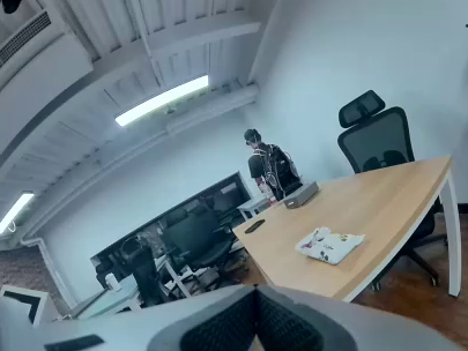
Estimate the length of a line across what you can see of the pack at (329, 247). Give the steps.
Real size ≈ 7.1 cm
Edges: (326, 262), (332, 233)
Apparent size = sqrt((332 - 326)^2 + (262 - 233)^2) = 30 px
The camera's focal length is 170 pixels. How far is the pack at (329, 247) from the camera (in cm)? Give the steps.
Depth = focal length * real size / apparent size = 170 * 7.1 / 30 = 40.2 cm
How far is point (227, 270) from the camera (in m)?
2.604
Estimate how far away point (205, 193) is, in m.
3.416
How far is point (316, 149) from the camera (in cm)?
237.3
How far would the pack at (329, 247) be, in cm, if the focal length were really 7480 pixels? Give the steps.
Depth = focal length * real size / apparent size = 7480 * 7.1 / 30 = 1770.3 cm
